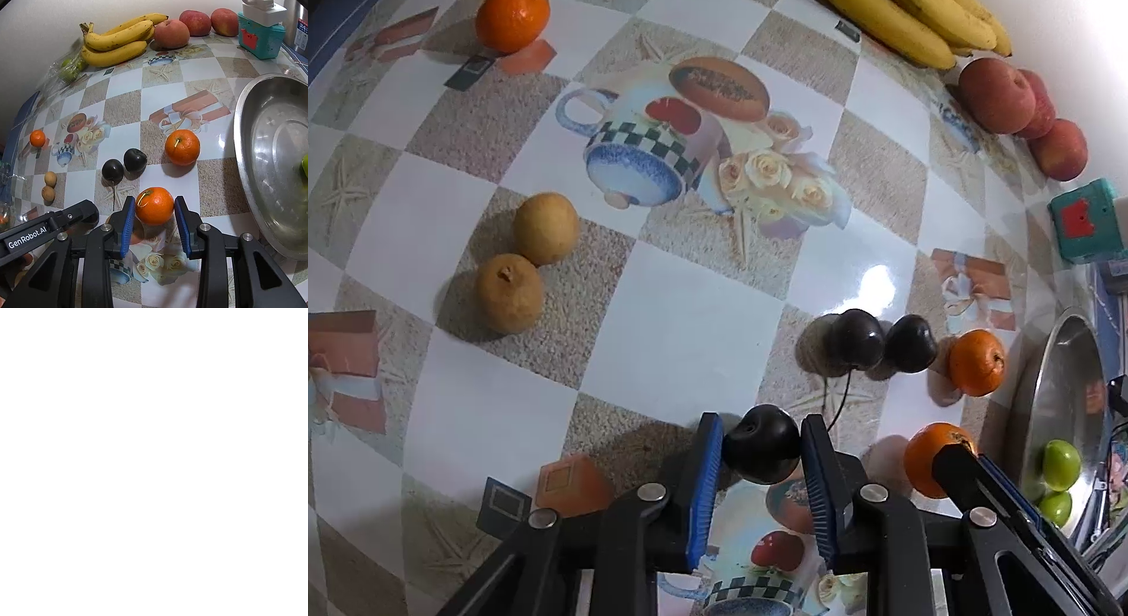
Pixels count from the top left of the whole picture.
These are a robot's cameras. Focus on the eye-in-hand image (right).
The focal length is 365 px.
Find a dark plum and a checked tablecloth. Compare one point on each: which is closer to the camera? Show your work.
Dark plum: pixel (761, 444), depth ≈ 11.8 cm
Checked tablecloth: pixel (691, 289), depth ≈ 14.0 cm
Depths: 11.8 < 14.0
Answer: dark plum
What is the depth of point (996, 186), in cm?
23.6
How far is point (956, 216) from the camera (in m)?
0.205
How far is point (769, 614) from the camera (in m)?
0.134
